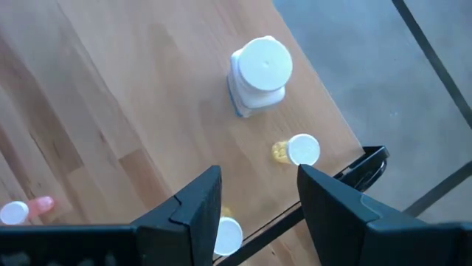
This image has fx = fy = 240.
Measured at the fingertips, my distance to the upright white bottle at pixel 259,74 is 3.3 in.
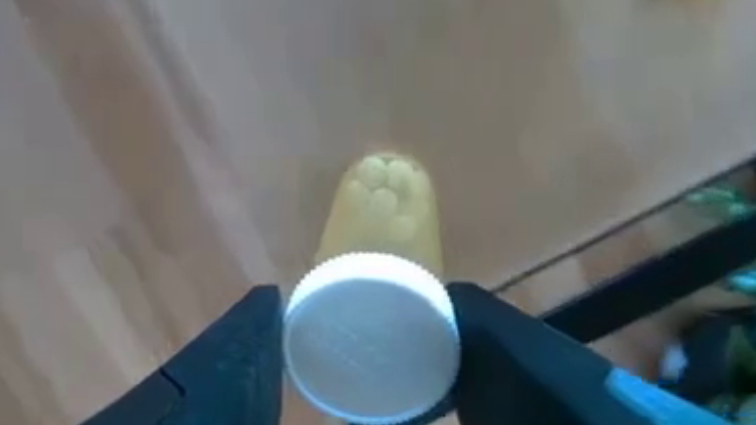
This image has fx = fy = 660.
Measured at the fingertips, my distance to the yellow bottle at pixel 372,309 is 0.7 in.
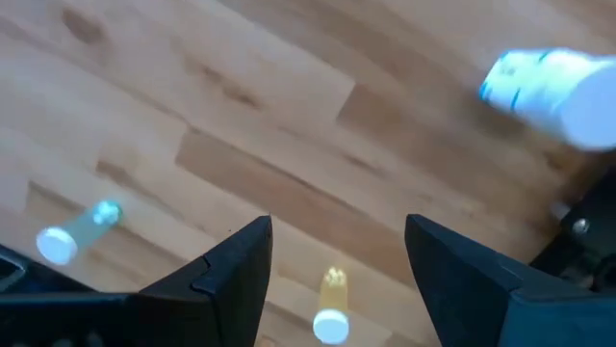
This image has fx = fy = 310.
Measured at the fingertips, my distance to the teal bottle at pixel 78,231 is 9.3 in.
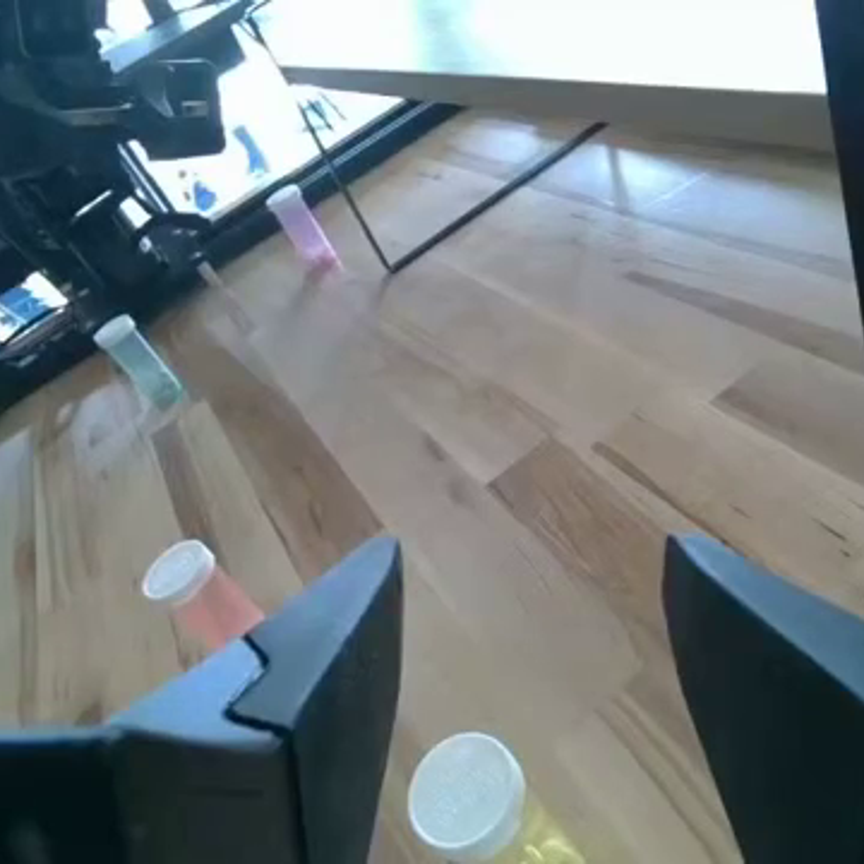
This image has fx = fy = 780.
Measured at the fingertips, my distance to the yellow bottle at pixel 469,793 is 3.4 in.
